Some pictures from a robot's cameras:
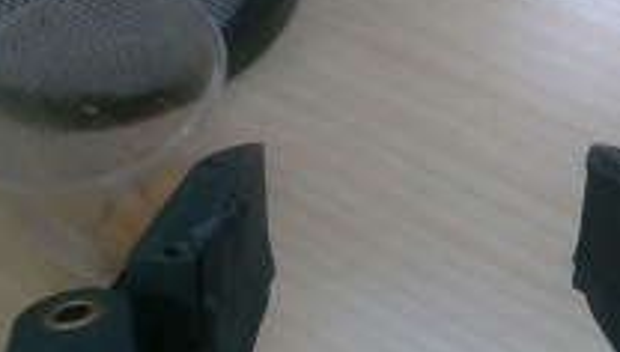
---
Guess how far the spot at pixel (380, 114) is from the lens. 274 mm
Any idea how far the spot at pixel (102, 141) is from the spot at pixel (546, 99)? 186 mm
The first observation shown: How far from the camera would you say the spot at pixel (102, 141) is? 273 mm
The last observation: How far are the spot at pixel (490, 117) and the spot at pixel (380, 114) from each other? 46 mm
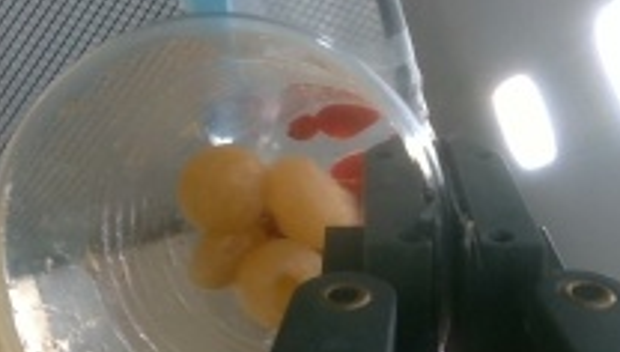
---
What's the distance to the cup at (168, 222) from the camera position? 160 mm
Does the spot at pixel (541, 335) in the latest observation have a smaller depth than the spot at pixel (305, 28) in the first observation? yes
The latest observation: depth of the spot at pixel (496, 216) 79 mm
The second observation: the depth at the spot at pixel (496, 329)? 75 mm
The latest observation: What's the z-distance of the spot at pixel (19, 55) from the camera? 234 mm
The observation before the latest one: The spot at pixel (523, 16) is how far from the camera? 294 mm
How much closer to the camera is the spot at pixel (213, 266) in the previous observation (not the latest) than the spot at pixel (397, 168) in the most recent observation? 26 mm
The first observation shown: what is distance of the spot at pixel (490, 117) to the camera 266 mm
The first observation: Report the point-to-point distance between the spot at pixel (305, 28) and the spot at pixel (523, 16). 102 mm
